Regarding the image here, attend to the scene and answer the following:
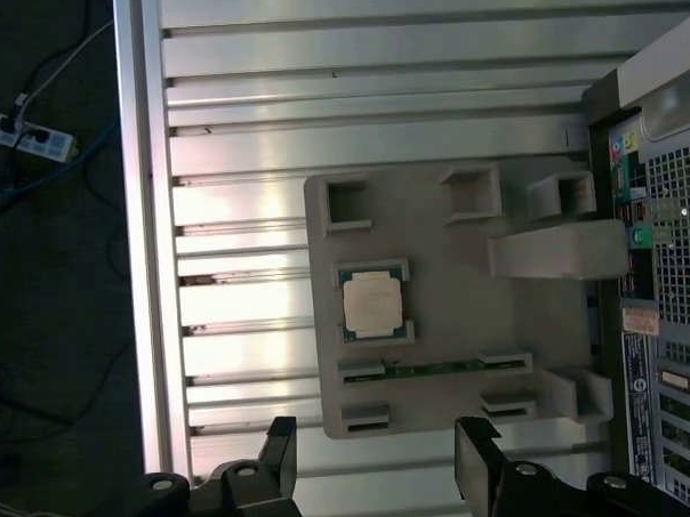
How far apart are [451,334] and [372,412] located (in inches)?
3.36

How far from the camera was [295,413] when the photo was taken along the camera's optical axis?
1.186ft

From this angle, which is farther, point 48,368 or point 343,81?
point 48,368

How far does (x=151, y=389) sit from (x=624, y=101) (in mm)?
404

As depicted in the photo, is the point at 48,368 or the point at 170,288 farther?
the point at 48,368

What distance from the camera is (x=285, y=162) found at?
0.360m

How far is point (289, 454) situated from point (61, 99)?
1.332 metres

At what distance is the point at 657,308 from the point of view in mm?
305

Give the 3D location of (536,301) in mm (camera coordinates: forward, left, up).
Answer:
(356, -152, -34)

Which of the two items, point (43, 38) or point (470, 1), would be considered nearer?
point (470, 1)

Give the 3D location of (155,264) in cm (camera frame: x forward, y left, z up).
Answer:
(36.2, 15.1, -0.5)

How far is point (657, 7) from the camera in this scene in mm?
367

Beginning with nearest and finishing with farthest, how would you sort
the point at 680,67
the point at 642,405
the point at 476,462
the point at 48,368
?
the point at 476,462 < the point at 680,67 < the point at 642,405 < the point at 48,368

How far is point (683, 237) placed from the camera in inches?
10.96

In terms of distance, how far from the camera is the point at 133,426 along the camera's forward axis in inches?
45.26

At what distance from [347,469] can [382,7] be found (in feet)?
1.225

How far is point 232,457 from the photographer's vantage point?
1.162 feet

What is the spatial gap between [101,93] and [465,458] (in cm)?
131.4

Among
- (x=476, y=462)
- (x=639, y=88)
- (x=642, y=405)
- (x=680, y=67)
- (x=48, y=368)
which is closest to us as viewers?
(x=476, y=462)

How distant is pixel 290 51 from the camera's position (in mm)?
362

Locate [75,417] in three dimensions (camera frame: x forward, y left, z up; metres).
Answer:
(1.152, 0.689, -0.407)

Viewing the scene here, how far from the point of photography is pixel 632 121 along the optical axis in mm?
318

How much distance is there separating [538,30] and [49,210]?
1.199m
